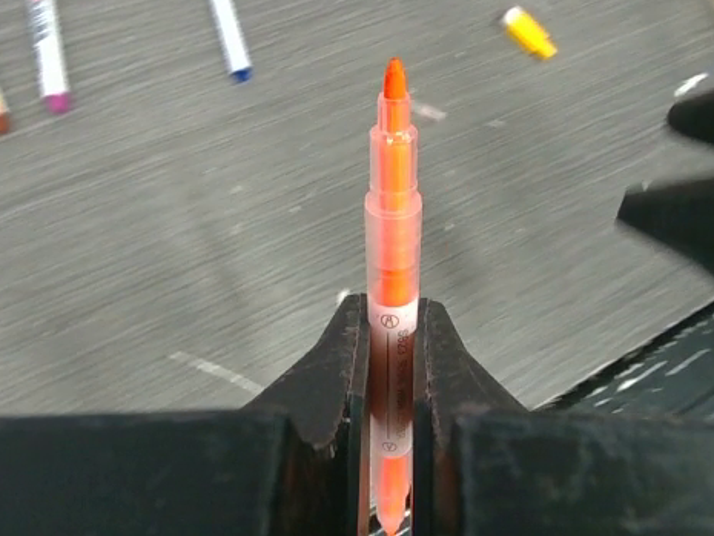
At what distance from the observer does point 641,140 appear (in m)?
0.412

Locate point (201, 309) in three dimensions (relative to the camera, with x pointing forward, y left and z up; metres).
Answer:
(0.328, 0.082, -0.022)

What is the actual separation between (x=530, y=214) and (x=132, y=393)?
257 mm

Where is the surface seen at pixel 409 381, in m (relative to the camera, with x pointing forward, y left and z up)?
(0.125, -0.011, -0.023)

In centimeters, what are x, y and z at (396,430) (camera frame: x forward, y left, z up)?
(12.9, -0.9, -3.5)

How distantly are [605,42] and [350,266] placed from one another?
24.8 cm

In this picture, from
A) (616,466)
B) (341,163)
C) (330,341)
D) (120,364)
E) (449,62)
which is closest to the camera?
(616,466)

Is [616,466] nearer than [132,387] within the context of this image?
Yes

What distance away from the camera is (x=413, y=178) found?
0.101m

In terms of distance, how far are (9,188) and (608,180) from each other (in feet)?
1.180

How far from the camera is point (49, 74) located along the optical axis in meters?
0.307

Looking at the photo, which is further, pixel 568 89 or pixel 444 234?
pixel 568 89

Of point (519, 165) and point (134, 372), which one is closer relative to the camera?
point (134, 372)

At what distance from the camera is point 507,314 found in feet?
1.230

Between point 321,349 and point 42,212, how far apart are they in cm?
25.6

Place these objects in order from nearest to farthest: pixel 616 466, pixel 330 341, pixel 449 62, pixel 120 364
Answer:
pixel 616 466 → pixel 330 341 → pixel 120 364 → pixel 449 62

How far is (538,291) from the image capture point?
1.252ft

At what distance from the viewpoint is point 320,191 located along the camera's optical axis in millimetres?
349

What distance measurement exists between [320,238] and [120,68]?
140 millimetres

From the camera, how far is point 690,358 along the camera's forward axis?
40.9cm

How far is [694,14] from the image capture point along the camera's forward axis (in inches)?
17.07

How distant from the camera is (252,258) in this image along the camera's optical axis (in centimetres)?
33.6

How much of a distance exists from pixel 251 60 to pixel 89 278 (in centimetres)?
14.8
